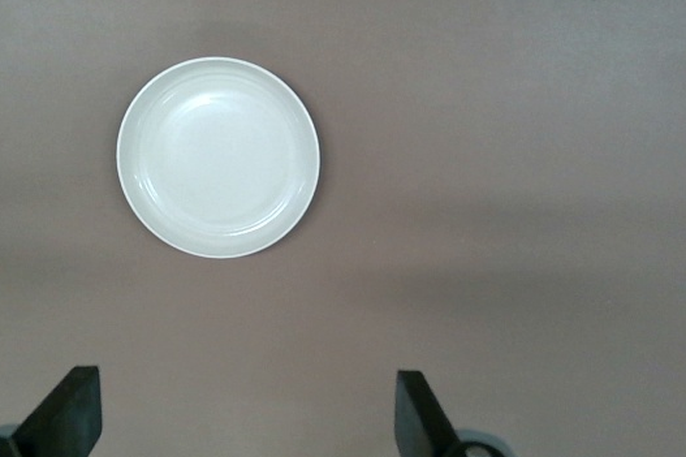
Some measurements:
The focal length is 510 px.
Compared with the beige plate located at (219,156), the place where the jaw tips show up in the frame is lower.
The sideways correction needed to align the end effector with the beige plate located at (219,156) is 5.3 cm left.
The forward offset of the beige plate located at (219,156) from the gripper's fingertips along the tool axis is 35.9 cm.
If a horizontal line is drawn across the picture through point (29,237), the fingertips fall below it.
